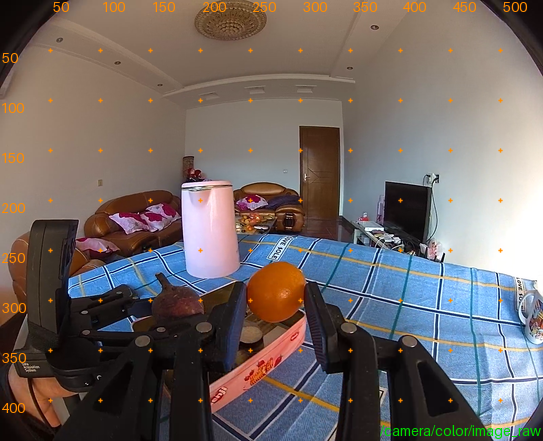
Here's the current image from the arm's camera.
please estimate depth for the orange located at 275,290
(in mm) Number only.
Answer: 111
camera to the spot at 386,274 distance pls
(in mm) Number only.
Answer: 368
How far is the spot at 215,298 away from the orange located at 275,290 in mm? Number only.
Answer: 240
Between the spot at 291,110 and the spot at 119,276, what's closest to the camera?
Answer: spot at 119,276
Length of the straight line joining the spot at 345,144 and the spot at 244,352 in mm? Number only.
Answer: 4449
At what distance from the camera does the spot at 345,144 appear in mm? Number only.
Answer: 3873
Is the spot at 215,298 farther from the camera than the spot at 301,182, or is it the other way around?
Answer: spot at 301,182
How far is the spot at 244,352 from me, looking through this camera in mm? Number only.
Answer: 202
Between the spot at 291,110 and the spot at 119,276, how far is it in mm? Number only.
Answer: 4495
